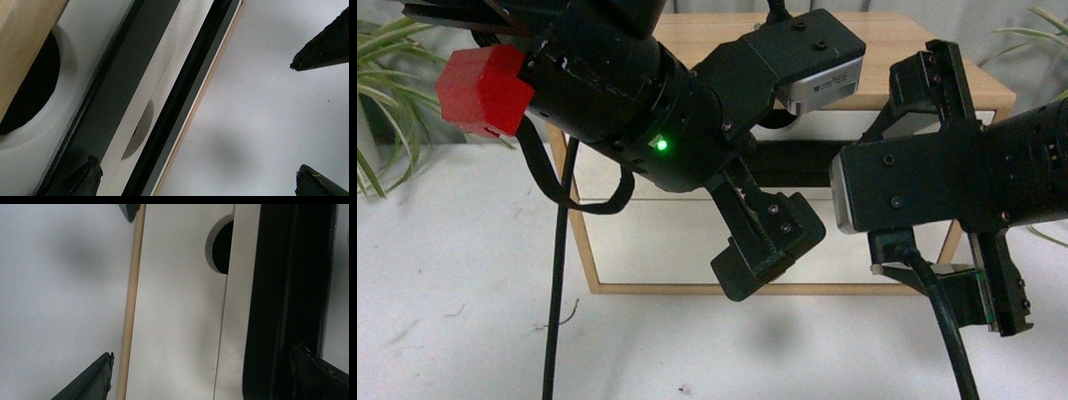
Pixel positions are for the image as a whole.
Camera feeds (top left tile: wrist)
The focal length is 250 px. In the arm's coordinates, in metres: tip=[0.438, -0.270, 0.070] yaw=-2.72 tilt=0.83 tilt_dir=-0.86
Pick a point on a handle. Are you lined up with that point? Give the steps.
Handle: at (184, 88)
Where the gripper would land if lowered straight down: (224, 171)
Error right in the image ~ -0.001 m
Error up in the image ~ 0.029 m
Image right, in the arm's axes = (cos(yaw), sin(yaw)) = (cos(-2.72), sin(-2.72)) = (-0.912, -0.409)
Image up, in the arm's axes = (-sin(yaw), cos(yaw)) = (0.409, -0.912)
Move = error right * image right + error up * image up = -0.001 * (-0.912, -0.409) + 0.029 * (0.409, -0.912) = (0.013, -0.026) m
New position = tip + move = (0.438, -0.270) + (0.013, -0.026) = (0.451, -0.296) m
Length of the move = sqrt(0.013**2 + (-0.026)**2) = 0.029 m
Lined up (within 0.02 m)? 0.029 >= 0.02, so no
